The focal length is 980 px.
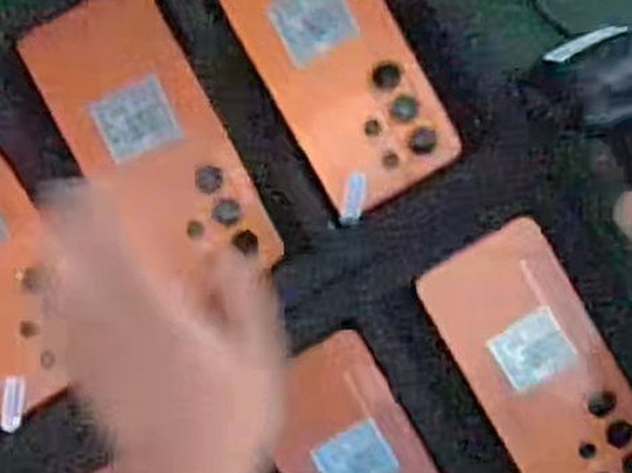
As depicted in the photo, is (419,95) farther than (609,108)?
Yes

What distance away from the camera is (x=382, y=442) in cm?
54.7

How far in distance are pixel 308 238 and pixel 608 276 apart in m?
0.168

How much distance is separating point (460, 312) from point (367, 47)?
15.4 cm

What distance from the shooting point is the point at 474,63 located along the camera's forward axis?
543mm

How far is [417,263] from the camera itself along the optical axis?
1.795ft

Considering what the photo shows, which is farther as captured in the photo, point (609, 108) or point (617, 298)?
point (617, 298)

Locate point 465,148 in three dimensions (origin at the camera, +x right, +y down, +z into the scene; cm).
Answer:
(8.2, -4.8, 54.4)

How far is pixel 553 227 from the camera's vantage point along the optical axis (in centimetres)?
55.2

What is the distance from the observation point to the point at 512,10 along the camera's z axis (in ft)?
1.780

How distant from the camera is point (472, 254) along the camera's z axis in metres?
0.549

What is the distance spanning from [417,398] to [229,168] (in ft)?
0.544

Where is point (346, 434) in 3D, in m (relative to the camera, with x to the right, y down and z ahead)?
(0.018, 0.111, 0.546)

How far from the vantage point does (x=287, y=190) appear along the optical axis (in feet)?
1.782

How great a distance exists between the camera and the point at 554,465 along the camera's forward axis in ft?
1.802

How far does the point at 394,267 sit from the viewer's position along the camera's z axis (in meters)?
0.546

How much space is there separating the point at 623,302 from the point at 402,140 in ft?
0.499

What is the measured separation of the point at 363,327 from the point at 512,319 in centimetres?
8.4

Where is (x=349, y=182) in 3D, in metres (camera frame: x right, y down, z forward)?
(0.018, -0.029, 0.542)

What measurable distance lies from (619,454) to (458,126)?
0.671 feet

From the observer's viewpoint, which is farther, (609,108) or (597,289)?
(597,289)
